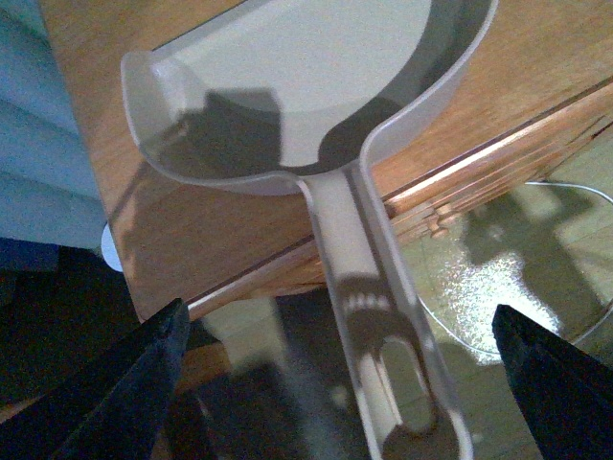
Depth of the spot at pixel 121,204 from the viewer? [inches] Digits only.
11.0
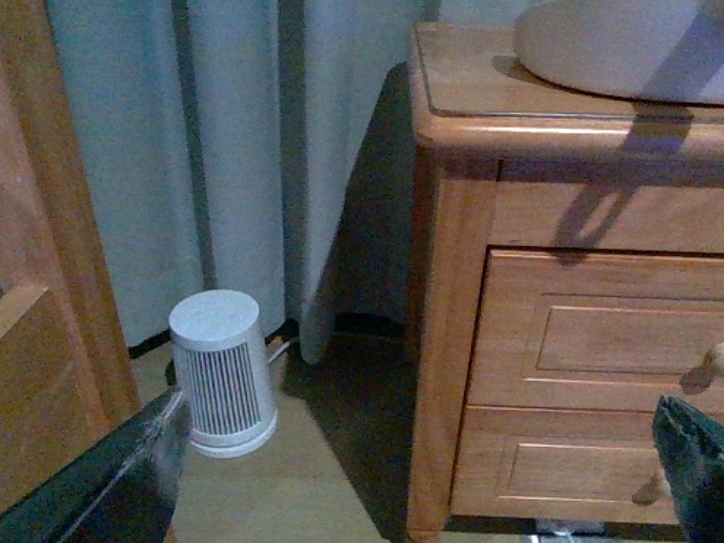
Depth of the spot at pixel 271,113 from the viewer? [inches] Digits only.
29.2
